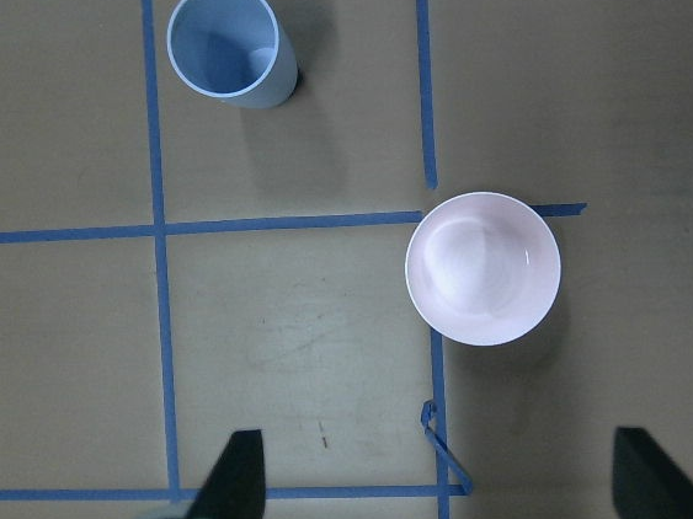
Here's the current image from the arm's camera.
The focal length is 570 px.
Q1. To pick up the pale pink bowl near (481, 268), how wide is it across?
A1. 12.1 centimetres

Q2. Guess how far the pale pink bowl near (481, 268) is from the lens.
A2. 48.3 centimetres

